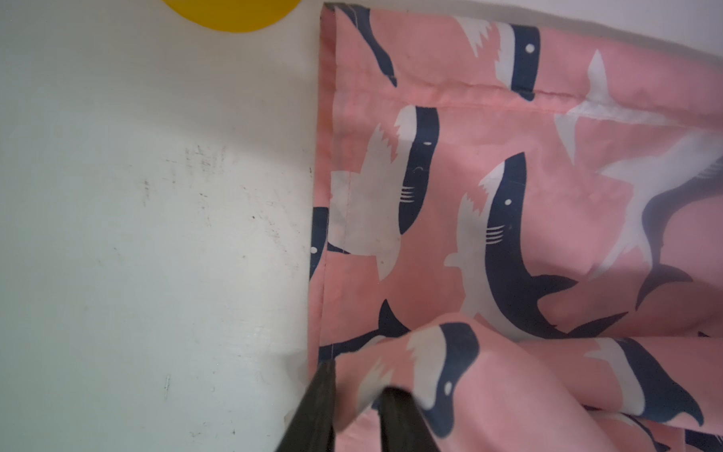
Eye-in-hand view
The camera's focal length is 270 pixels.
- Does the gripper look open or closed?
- The gripper looks mostly closed, with only a small gap between its fingertips.
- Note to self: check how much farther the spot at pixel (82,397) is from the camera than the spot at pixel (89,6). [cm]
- 4 cm.
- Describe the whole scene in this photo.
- A pink cloth printed with dark blue and white sharks lies on a scuffed white surface, with part of it bunched up near the bottom. Dark gripper fingertips show at the bottom edge by the raised fabric. Part of a rounded yellow object is visible at the top edge.
